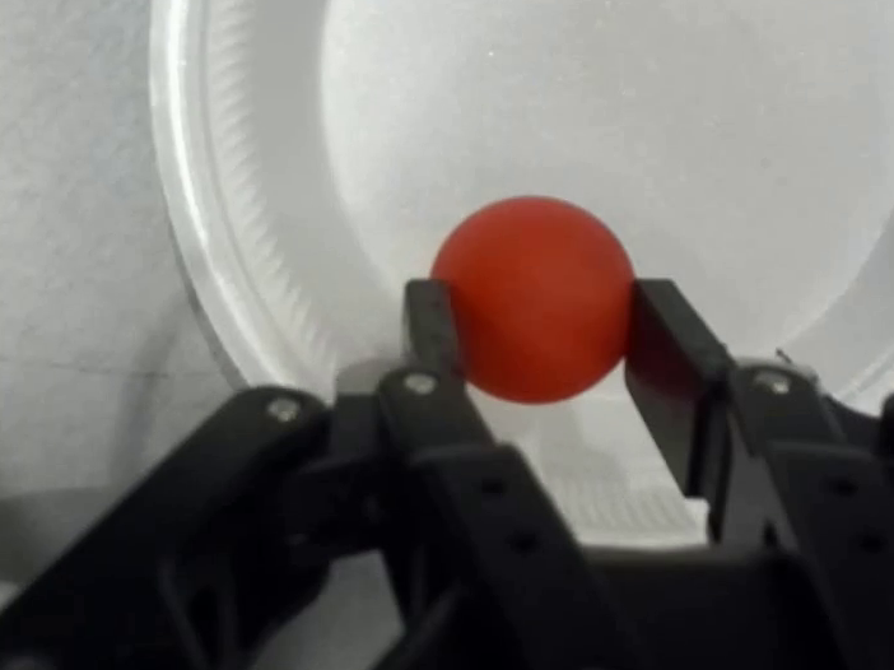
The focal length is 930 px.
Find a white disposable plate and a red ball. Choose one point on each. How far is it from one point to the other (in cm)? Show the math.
White disposable plate: at (627, 3), depth ~ 22.6 cm
Red ball: at (531, 293), depth ~ 15.9 cm
Difference in the image plane ~ 7.4 cm
Depth difference = 22.6 - 15.9 = 6.7 cm
Distance = sqrt(difference in the image plane**2 + depth difference**2) = sqrt(7.4**2 + 6.7**2) = 10.0 cm
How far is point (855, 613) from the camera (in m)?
0.078
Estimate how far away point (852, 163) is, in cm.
23.7
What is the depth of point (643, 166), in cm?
23.0
